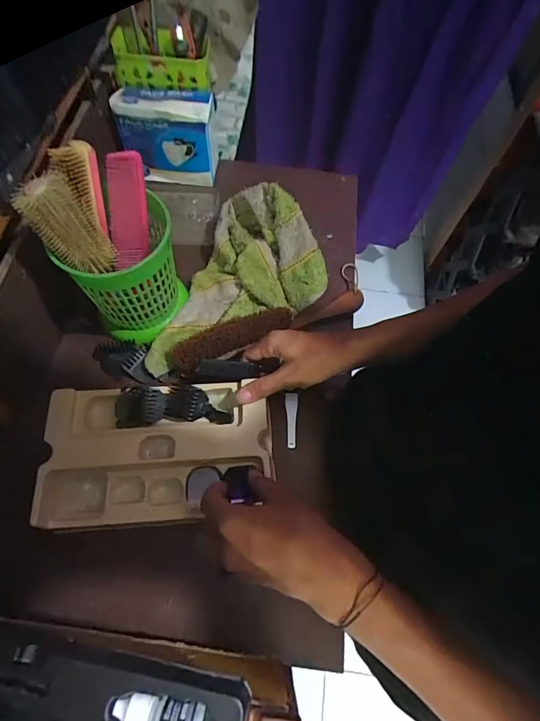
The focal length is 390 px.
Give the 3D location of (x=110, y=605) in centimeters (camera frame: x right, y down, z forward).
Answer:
(-15.3, 23.6, 37.8)

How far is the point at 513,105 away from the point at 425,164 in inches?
11.21

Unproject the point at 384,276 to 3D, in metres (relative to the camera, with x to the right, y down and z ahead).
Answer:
(0.446, -0.327, 1.522)

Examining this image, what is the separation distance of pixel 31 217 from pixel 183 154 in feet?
0.979

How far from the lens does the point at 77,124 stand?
483mm

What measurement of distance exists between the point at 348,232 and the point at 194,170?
1.013ft

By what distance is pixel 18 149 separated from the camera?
13.75 inches

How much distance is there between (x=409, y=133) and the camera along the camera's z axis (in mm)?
1024

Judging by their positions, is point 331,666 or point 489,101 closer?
point 331,666

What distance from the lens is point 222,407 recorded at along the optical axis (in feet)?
1.476

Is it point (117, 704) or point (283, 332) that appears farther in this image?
point (283, 332)

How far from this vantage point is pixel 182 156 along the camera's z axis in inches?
22.59

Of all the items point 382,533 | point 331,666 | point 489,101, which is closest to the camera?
point 331,666

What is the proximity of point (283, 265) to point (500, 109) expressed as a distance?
1.055m

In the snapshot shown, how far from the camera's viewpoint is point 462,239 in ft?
4.223

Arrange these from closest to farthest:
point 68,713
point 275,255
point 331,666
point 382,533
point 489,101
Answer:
point 68,713
point 331,666
point 382,533
point 275,255
point 489,101

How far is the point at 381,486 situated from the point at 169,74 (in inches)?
25.13

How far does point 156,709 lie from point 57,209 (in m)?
0.366

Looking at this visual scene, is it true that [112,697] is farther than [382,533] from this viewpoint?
No

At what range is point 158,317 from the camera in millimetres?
478

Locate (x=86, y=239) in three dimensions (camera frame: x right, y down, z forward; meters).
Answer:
(-0.174, -0.114, 0.371)

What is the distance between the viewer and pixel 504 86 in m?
1.065

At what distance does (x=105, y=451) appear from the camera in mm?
393
